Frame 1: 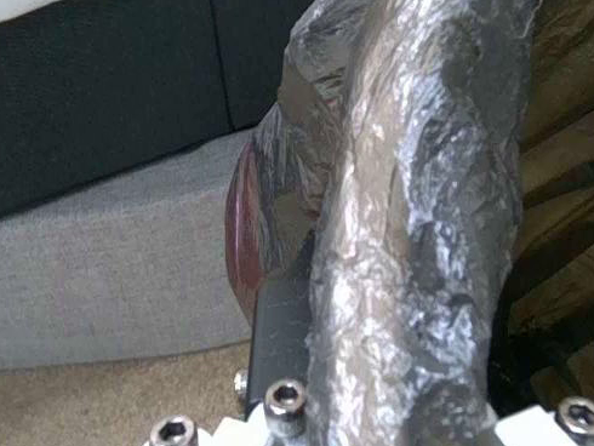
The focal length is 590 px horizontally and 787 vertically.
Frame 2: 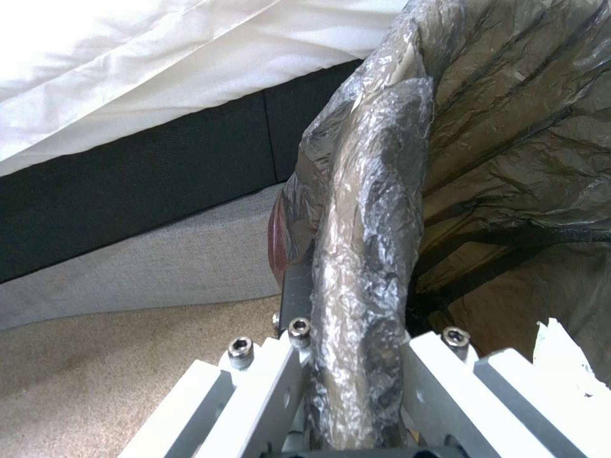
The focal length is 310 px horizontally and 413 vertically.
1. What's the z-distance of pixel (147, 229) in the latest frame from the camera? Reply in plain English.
Pixel (147, 229) in the latest frame appears at a camera distance of 18.7 inches.
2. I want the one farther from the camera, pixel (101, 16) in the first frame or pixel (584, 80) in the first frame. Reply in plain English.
Of pixel (101, 16) in the first frame and pixel (584, 80) in the first frame, the more remote from the camera is pixel (101, 16) in the first frame.
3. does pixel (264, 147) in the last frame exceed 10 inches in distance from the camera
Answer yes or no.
yes
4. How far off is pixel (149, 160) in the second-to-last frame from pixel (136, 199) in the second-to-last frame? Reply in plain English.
Measured in 3D, the distance from pixel (136, 199) in the second-to-last frame to pixel (149, 160) in the second-to-last frame is 1.1 inches.
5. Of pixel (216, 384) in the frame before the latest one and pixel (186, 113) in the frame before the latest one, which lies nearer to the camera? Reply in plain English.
Of pixel (216, 384) in the frame before the latest one and pixel (186, 113) in the frame before the latest one, the shallower in depth is pixel (186, 113) in the frame before the latest one.
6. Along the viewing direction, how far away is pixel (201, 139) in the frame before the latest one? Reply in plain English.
Pixel (201, 139) in the frame before the latest one has a depth from the camera of 19.2 inches.
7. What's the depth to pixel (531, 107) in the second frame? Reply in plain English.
The distance between the lens and pixel (531, 107) in the second frame is 7.4 inches.
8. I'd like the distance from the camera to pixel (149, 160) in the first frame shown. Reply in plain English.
The z-distance from the camera to pixel (149, 160) in the first frame shown is 19.0 inches.
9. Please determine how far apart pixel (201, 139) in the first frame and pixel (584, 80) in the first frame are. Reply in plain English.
Pixel (584, 80) in the first frame lies at a distance from pixel (201, 139) in the first frame of about 13.0 inches.
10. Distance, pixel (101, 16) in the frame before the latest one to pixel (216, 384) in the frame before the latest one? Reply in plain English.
Straight-line distance, pixel (101, 16) in the frame before the latest one to pixel (216, 384) in the frame before the latest one: 11.3 inches.
